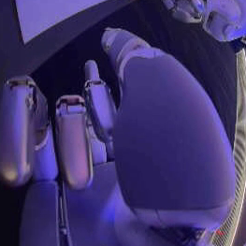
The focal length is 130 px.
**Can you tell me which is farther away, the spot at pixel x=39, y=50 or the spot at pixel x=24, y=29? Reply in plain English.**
Between the spot at pixel x=39, y=50 and the spot at pixel x=24, y=29, the one lying at greater depth is the spot at pixel x=39, y=50.

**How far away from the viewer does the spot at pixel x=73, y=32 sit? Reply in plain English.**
The distance between the lens and the spot at pixel x=73, y=32 is 0.264 m.

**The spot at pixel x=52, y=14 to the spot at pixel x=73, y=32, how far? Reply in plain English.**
The real-world distance between the spot at pixel x=52, y=14 and the spot at pixel x=73, y=32 is approximately 0.119 m.

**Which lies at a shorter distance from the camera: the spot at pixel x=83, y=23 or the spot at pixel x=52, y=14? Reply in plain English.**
Between the spot at pixel x=83, y=23 and the spot at pixel x=52, y=14, the one more in the foreground is the spot at pixel x=52, y=14.

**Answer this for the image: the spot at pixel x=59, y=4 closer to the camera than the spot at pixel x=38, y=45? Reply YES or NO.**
YES.

